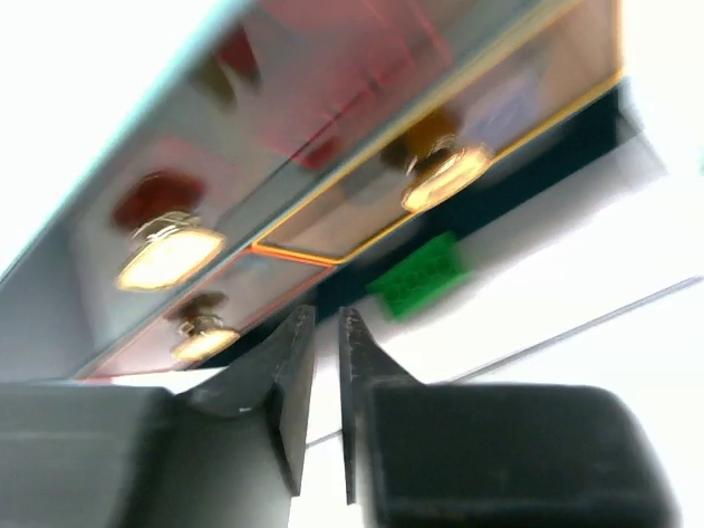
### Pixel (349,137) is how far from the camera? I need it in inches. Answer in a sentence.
It's roughly 6.6 inches from the lens.

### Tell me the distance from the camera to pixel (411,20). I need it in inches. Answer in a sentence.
I'd estimate 5.1 inches.

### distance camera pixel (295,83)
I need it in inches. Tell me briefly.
Maybe 5.3 inches.

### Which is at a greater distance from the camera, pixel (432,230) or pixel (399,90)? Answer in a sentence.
Pixel (432,230) is further away.

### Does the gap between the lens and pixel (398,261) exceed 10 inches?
yes

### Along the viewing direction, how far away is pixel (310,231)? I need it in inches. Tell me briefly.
8.5 inches, roughly.

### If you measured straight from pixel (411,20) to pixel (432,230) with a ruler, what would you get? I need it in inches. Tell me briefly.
Close to 7.9 inches.

